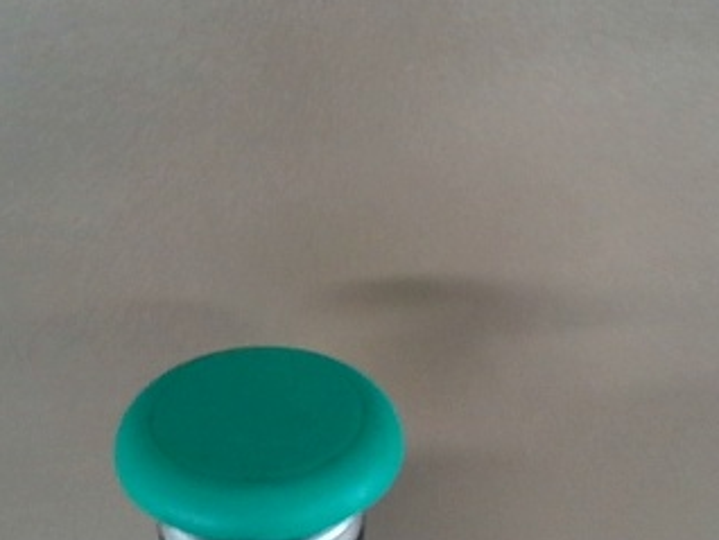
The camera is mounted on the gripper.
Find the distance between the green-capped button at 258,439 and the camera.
around 0.117 m

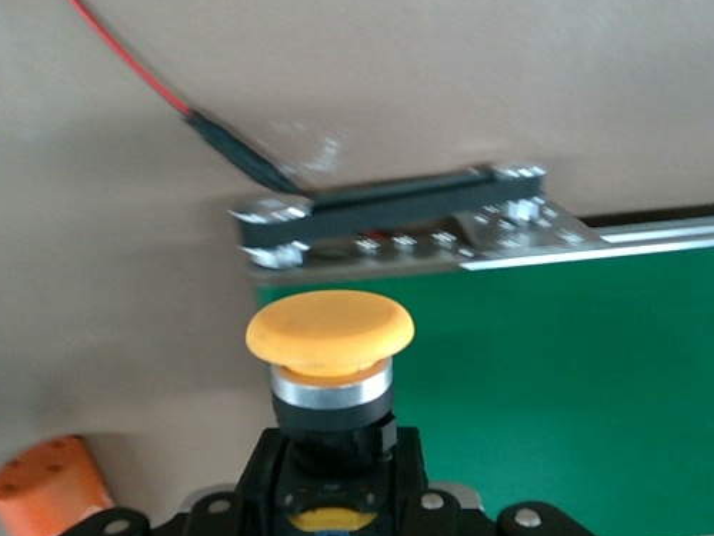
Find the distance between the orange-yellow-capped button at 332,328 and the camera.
around 0.129 m

